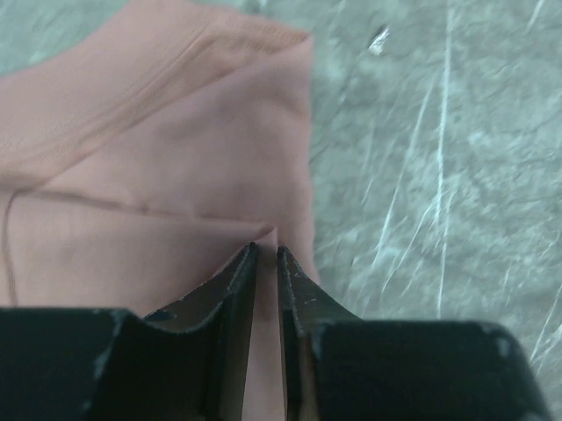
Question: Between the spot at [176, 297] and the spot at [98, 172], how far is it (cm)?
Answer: 6.0 centimeters

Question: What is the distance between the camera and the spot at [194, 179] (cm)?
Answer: 14.5 centimeters

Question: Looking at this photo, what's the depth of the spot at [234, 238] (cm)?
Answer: 15.6 centimeters

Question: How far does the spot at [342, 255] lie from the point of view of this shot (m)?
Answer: 0.177 meters

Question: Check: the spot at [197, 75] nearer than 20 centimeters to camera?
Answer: Yes

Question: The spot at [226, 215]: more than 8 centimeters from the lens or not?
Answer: Yes

